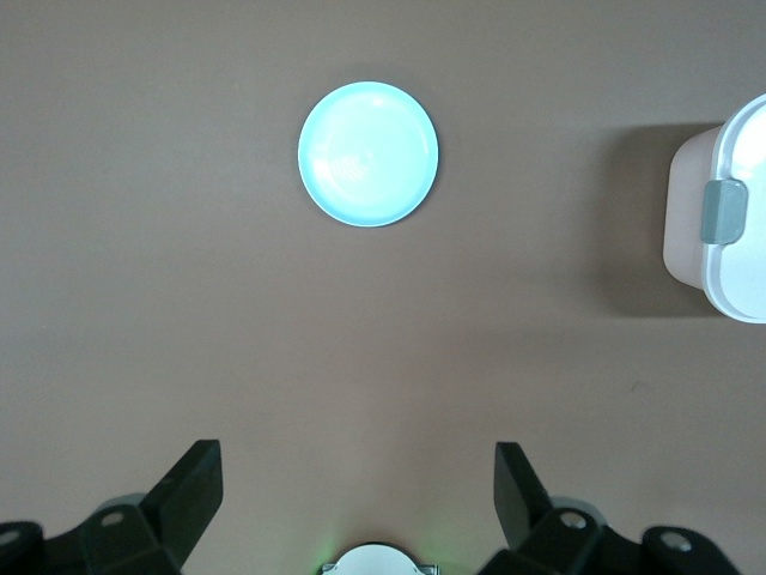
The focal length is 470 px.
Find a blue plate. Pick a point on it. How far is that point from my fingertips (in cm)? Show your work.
Where the fingertips would meet: pixel (357, 468), depth ≈ 16.4 cm
Blue plate: pixel (368, 149), depth ≈ 62.2 cm
Ahead = object depth − fingertip depth = 62.2 − 16.4 = 45.8 cm
Right of the fingertips ≈ -1.5 cm
Down from the fingertips ≈ -25.5 cm
Total distance = √(ahead² + right² + down²) = √(45.8² + (-1.5)² + (-25.5)²) = 52.4 cm
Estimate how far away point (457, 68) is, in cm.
60.5
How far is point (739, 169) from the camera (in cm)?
46.3
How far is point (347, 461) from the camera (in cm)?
71.5
